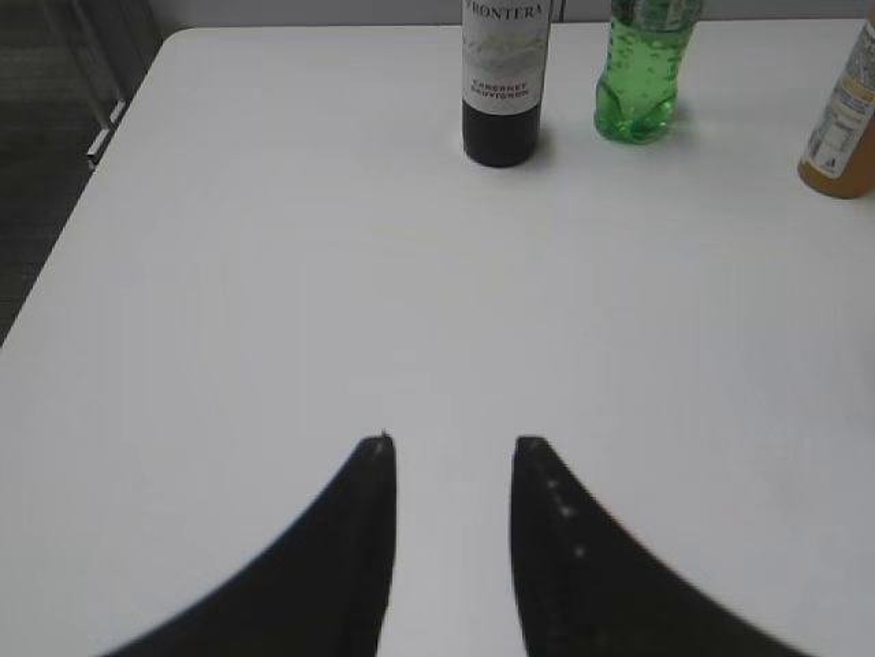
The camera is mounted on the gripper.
Find the offset of the bottle at (506, 33) from the fingertip point, expressed in the gripper frame. Answer in cm.
Right by 4 cm; up by 9 cm; forward by 41 cm
